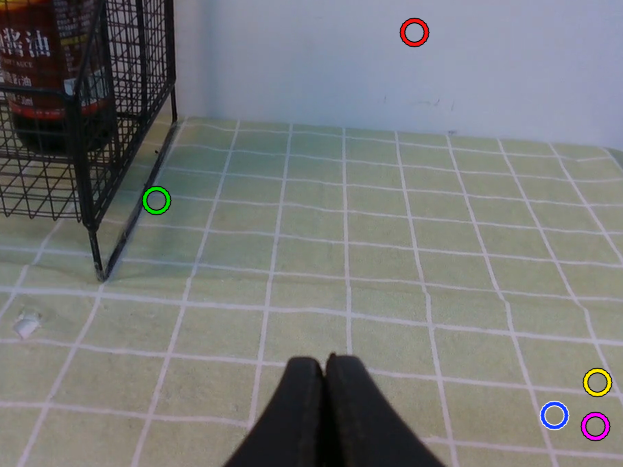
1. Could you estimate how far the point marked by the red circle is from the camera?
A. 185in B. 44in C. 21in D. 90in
C. 21in
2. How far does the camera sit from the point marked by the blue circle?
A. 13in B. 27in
A. 13in
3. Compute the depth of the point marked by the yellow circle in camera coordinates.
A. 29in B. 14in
B. 14in
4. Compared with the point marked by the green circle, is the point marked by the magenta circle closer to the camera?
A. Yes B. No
A. Yes
